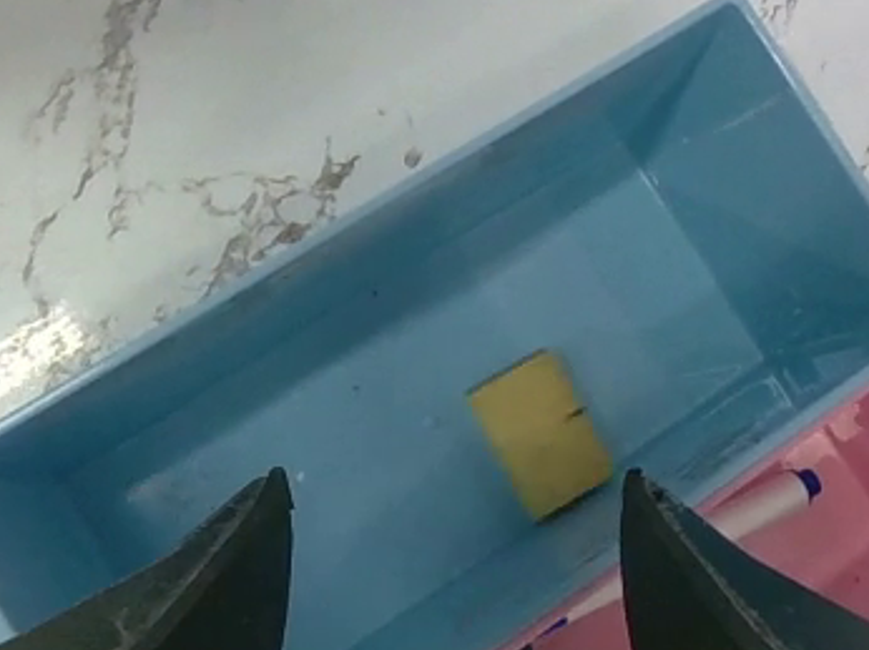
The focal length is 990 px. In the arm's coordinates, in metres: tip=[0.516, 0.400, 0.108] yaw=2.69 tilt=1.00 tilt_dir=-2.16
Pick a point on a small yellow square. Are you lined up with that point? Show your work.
Small yellow square: pixel (531, 410)
Going straight down, the gripper lands at: (380, 500)
Offset right in the picture ≈ 0.032 m
Offset up in the picture ≈ 0.020 m
Picture right, in the arm's axes = (cos(yaw), sin(yaw)) = (cos(2.69), sin(2.69)) = (-0.900, 0.436)
Picture up, in the arm's axes = (-sin(yaw), cos(yaw)) = (-0.436, -0.900)
Move = offset right × picture right + offset up × picture up = 0.032 × (-0.900, 0.436) + 0.020 × (-0.436, -0.900) = (-0.038, -0.004) m
Target = tip + move = (0.516, 0.400) + (-0.038, -0.004) = (0.478, 0.396) m
Length of the move = √((-0.038)² + (-0.004)²) = 0.038 m
Lined up (within 0.02 m)? 0.038 ≥ 0.02, so no
